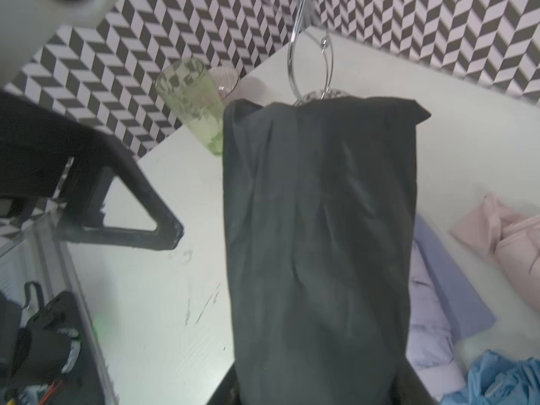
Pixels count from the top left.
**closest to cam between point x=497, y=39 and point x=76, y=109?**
point x=497, y=39

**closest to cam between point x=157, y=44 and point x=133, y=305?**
point x=133, y=305

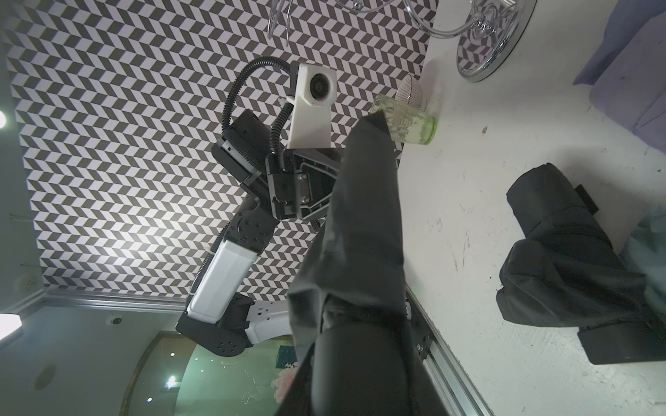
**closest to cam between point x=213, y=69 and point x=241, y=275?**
point x=241, y=275

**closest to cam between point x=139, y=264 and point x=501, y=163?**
point x=501, y=163

